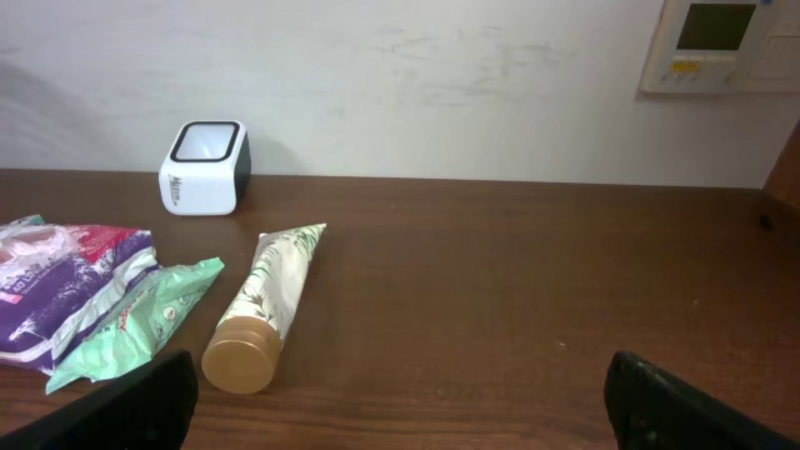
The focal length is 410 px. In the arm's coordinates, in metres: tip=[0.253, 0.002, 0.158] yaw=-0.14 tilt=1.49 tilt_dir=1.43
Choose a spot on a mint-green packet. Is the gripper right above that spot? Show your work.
Mint-green packet: pixel (129, 338)
Spot straight below the gripper: below the image
Gap right in the image ≈ -0.185 m
Gap up in the image ≈ 0.138 m
Image right, in the arm's axes = (cos(yaw), sin(yaw)) = (cos(-0.14), sin(-0.14)) = (0.990, -0.140)
Image up, in the arm's axes = (-sin(yaw), cos(yaw)) = (0.140, 0.990)
Move = gap right × image right + gap up × image up = -0.185 × (0.990, -0.140) + 0.138 × (0.140, 0.990) = (-0.164, 0.163) m
Target = tip + move = (0.253, 0.002) + (-0.164, 0.163) = (0.089, 0.165) m
Length of the move = √((-0.164)² + 0.163²) = 0.231 m
Lined up (within 0.02 m)? 0.231 ≥ 0.02, so no
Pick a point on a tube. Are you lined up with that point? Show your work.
Tube: pixel (243, 351)
Spot straight below the gripper: below the image
Gap right in the image ≈ -0.102 m
Gap up in the image ≈ 0.126 m
Image right, in the arm's axes = (cos(yaw), sin(yaw)) = (cos(-0.14), sin(-0.14)) = (0.990, -0.140)
Image up, in the arm's axes = (-sin(yaw), cos(yaw)) = (0.140, 0.990)
Move = gap right × image right + gap up × image up = -0.102 × (0.990, -0.140) + 0.126 × (0.140, 0.990) = (-0.083, 0.139) m
Target = tip + move = (0.253, 0.002) + (-0.083, 0.139) = (0.170, 0.141) m
Length of the move = √((-0.083)² + 0.139²) = 0.162 m
Lined up (within 0.02 m)? 0.162 ≥ 0.02, so no
